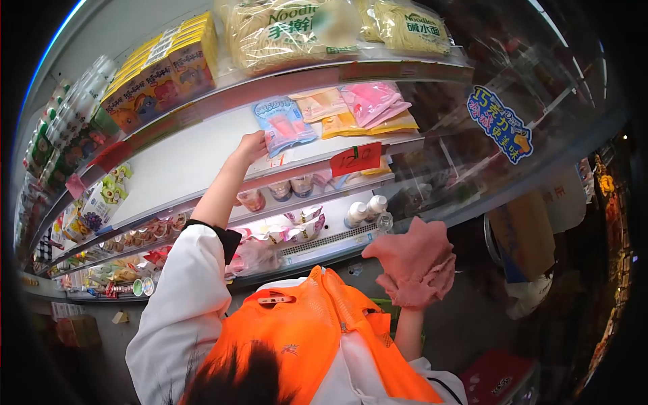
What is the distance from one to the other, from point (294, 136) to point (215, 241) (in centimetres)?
34.9

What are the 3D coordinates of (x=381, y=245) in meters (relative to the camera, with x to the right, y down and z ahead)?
(0.100, 0.081, 0.370)

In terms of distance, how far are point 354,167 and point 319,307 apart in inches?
15.06

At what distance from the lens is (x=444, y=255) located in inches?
13.60

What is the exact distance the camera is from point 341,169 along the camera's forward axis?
0.575 m

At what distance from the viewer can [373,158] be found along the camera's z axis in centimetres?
57.5

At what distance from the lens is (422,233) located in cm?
33.3

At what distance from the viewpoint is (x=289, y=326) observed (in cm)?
28.8

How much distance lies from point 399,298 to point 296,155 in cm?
42.0

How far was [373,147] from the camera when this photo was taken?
1.790 ft

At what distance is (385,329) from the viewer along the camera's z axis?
43.7 centimetres

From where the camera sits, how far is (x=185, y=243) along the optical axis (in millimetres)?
248

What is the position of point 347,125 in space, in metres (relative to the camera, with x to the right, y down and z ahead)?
(0.058, -0.212, 0.552)

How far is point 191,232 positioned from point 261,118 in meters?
0.398

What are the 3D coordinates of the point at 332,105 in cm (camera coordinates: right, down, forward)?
(1.7, -27.5, 54.9)

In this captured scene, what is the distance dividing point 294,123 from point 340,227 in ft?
2.131

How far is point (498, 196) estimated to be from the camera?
1.328 ft

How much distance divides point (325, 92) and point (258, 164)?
28.8 centimetres
